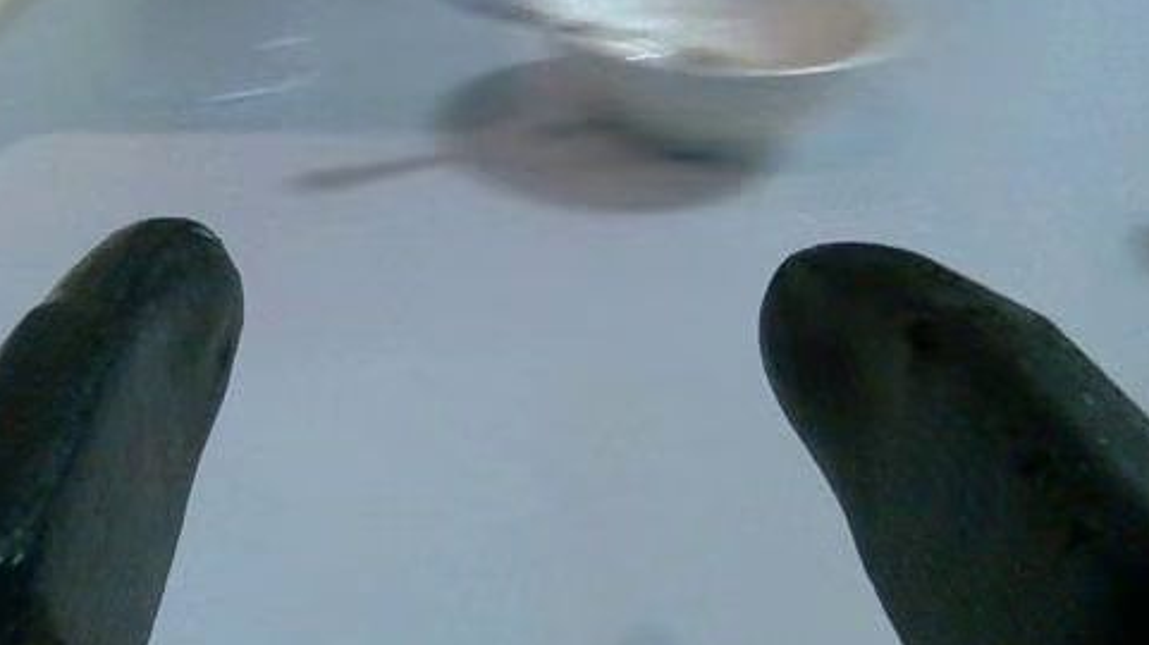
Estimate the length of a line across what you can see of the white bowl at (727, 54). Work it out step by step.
Physical size ~ 12.9 cm
Edges: (558, 29), (853, 73)
Apparent size = sqrt((853 - 558)**2 + (73 - 29)**2) = 298 px
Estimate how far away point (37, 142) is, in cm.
45.8
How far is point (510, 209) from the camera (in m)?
0.402
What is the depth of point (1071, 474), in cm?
6.3
